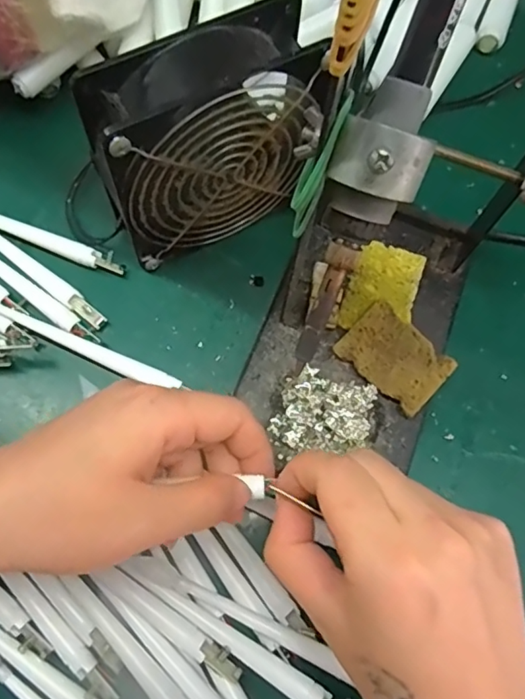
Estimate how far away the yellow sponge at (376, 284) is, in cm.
31.0
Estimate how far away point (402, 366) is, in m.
0.287
